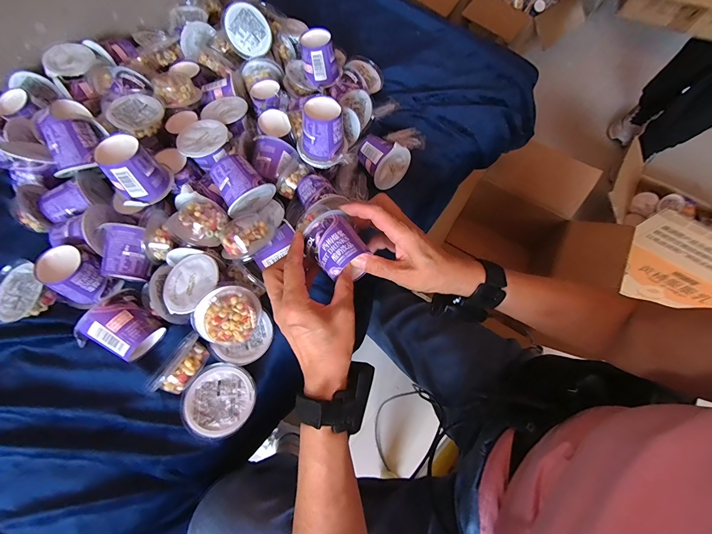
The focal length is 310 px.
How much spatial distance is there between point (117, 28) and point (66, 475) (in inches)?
26.44

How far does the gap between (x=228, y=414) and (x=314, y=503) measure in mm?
130

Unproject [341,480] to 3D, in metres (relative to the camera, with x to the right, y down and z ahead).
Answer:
(-0.013, 0.186, 0.273)

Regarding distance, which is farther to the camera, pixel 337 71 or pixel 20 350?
pixel 337 71

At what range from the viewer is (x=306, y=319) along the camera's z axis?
11.26 inches

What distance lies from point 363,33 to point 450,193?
1.377ft

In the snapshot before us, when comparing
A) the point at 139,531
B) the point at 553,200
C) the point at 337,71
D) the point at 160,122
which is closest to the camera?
the point at 139,531

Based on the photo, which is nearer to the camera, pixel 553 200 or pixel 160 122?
pixel 160 122

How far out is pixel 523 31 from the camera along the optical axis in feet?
4.565

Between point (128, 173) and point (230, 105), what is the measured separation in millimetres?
188

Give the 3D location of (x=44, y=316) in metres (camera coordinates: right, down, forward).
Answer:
(-0.370, 0.058, 0.372)

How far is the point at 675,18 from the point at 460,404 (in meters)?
1.031

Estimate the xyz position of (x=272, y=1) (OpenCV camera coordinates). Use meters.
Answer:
(-0.193, -0.611, 0.720)

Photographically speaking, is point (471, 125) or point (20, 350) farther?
point (471, 125)

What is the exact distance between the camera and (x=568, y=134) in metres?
1.315

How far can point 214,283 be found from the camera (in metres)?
0.341

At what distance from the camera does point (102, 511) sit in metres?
0.303

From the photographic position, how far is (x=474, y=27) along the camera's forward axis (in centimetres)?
143.2

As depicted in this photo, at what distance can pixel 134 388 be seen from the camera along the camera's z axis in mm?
349

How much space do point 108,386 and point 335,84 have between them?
0.520 m

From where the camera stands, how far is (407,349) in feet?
1.984

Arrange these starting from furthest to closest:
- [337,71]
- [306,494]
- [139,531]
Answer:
[337,71], [139,531], [306,494]

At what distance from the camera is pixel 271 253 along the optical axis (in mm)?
380
